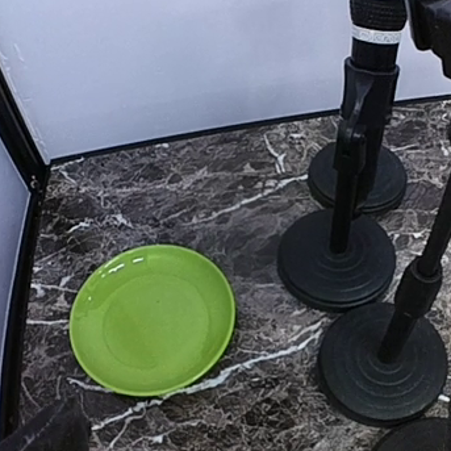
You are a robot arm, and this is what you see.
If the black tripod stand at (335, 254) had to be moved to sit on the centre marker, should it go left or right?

Left.

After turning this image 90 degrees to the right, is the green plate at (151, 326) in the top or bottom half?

Top.

